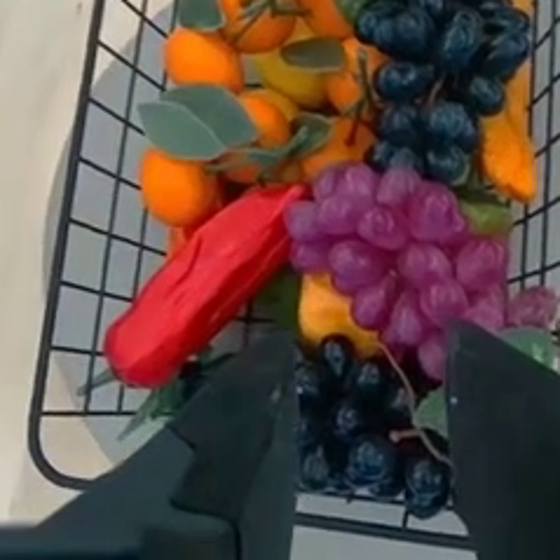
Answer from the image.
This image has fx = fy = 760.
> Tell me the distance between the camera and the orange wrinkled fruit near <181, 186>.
36 cm.
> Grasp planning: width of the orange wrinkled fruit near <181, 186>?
4 cm.
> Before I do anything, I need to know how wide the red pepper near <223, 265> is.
4 cm.
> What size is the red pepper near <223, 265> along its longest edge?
12 cm.
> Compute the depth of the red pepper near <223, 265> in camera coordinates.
35 cm.
